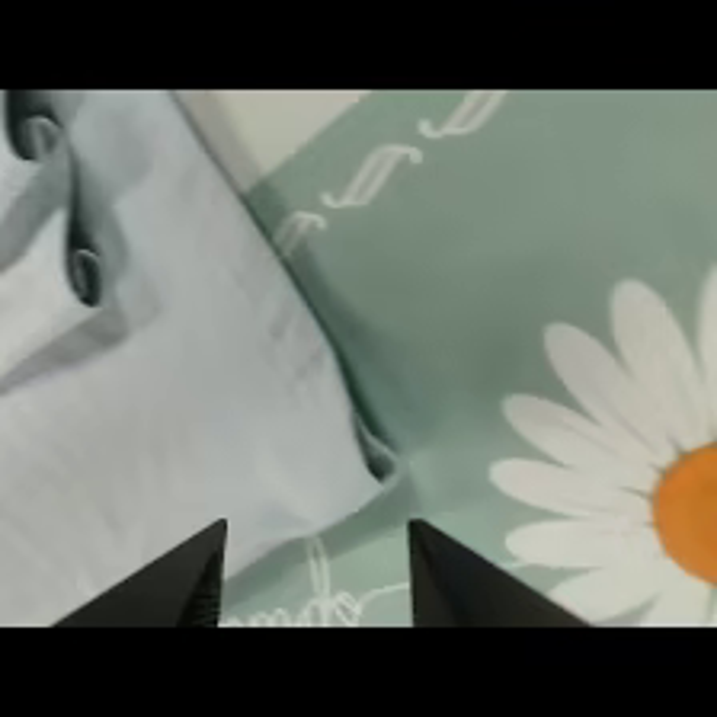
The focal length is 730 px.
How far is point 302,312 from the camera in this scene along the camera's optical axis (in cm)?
22.7

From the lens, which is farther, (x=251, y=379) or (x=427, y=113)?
(x=251, y=379)

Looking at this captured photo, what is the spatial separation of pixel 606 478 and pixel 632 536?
0.054 ft

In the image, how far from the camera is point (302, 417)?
0.243 m

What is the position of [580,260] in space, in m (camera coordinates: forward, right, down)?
(0.171, 0.063, -0.032)

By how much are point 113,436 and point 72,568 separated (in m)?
0.096

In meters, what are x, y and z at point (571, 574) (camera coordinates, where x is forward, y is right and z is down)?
(0.200, 0.071, 0.048)

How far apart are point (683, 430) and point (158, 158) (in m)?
0.181

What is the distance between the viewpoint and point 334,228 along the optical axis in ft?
0.695

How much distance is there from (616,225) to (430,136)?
5.2cm

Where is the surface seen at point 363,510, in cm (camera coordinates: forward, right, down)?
(24.0, 1.7, 3.7)

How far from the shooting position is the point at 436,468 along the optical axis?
0.712 ft

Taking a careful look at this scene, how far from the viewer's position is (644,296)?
16.4cm

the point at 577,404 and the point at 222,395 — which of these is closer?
the point at 577,404

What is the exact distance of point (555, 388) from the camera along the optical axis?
0.606ft

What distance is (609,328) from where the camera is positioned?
17.1 centimetres

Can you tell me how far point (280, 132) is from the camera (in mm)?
217

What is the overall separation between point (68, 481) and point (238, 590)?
10.6 cm

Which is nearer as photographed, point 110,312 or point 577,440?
point 577,440

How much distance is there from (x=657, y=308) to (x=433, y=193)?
62 millimetres

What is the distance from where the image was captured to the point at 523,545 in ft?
0.678
